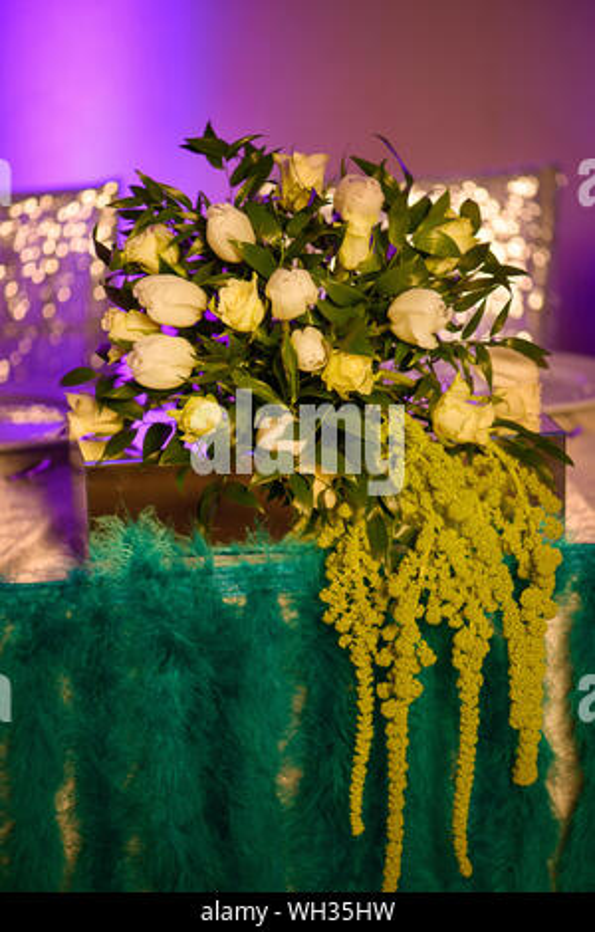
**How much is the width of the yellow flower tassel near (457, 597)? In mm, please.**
195mm

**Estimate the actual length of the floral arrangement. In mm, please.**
About 659mm.

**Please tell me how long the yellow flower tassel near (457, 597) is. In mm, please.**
I'd put the yellow flower tassel near (457, 597) at 388mm.

